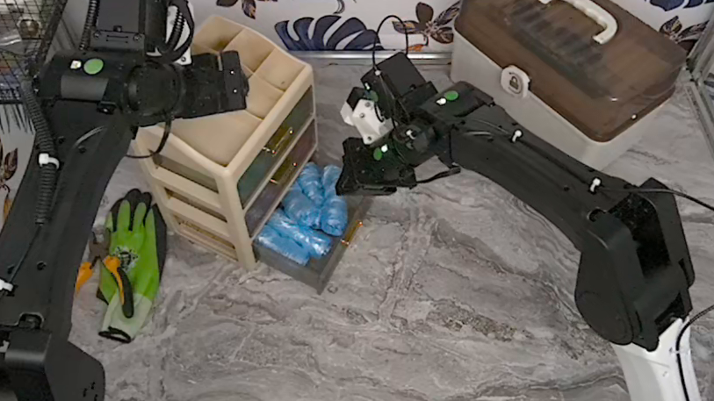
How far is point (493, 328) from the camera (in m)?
0.916
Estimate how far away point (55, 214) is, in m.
0.473
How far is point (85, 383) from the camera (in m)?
0.482
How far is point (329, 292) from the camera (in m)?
0.944
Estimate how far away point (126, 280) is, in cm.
93.5
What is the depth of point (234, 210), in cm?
83.0
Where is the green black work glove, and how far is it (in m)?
(135, 225), 0.990 m
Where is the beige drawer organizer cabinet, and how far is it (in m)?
(213, 173), 0.780 m
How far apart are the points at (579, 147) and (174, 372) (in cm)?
65.2
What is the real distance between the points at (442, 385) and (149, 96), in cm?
55.2
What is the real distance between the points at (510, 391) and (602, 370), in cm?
13.0
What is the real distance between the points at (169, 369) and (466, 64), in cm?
67.3
